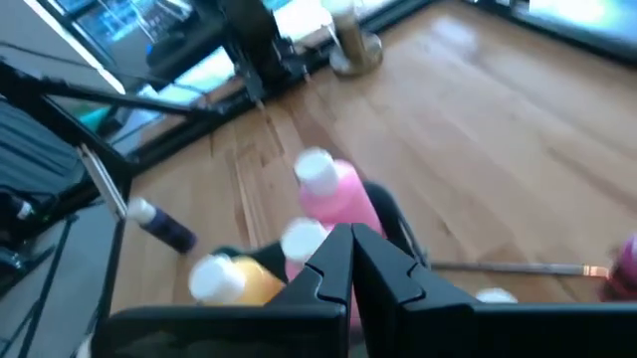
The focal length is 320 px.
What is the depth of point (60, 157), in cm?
262.3
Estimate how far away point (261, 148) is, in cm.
54.8
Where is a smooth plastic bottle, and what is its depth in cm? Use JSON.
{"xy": [334, 199], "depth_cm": 23.2}
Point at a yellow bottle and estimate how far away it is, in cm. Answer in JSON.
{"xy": [229, 281], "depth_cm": 20.0}
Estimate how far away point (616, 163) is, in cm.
30.9
